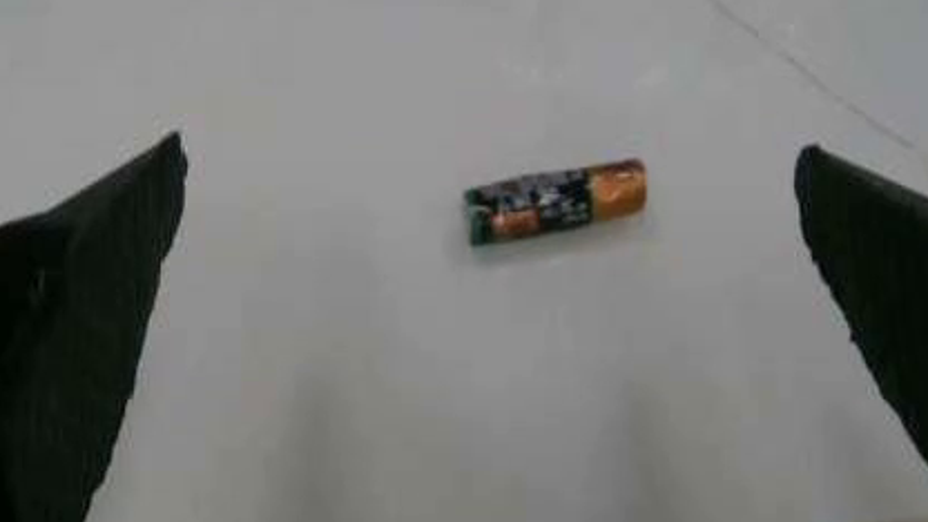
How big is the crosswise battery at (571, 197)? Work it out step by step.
Real span ≈ 4.4 cm
Endpoints: (467, 218), (644, 184)
Span in pixels = sqrt((644 - 467)^2 + (218 - 184)^2) = 180 px
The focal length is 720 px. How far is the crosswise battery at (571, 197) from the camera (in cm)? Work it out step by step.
Depth = focal length * real span / span in pixels = 720 * 4.4 / 180 = 17.6 cm
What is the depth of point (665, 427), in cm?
14.8
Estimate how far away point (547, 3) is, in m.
0.232
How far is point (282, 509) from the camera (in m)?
0.140
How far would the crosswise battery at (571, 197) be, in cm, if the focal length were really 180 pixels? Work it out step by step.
Depth = focal length * real span / span in pixels = 180 * 4.4 / 180 = 4.4 cm
